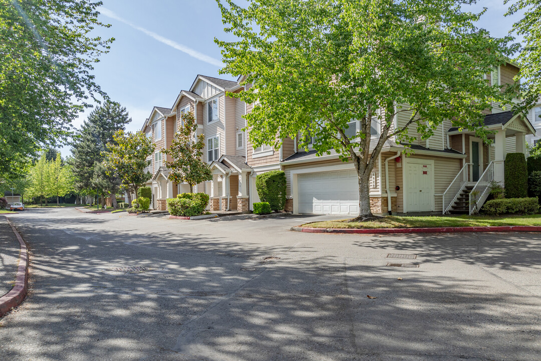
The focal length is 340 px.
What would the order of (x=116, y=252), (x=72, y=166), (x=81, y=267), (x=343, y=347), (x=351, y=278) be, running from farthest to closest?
(x=72, y=166), (x=116, y=252), (x=81, y=267), (x=351, y=278), (x=343, y=347)

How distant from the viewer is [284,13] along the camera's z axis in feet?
40.4

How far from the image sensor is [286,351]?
11.0 feet

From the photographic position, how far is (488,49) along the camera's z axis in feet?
48.7

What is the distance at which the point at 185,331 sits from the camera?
386 centimetres

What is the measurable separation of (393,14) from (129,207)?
30.8 meters

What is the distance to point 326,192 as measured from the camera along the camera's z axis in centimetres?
1928

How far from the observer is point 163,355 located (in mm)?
3307

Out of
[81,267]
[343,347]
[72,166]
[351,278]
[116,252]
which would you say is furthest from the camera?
[72,166]

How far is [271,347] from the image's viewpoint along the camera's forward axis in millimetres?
3428

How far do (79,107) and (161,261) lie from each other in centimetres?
923

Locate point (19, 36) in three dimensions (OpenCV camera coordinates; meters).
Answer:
(-7.86, -4.51, 10.77)

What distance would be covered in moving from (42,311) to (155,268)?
2.57 meters

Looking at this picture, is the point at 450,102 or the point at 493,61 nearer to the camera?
the point at 493,61

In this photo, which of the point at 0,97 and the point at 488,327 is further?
the point at 0,97

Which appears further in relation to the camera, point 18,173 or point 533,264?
point 18,173

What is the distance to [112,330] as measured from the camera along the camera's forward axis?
3943 mm

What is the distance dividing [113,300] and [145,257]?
3.56 metres

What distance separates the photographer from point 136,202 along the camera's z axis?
98.9 ft

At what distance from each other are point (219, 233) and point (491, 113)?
18.9 m

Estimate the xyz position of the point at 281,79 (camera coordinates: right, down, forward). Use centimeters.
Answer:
(36, -336, 1146)

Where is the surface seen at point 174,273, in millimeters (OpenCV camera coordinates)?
(-1862, 1804, 6680)

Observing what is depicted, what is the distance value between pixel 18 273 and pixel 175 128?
29.7 m
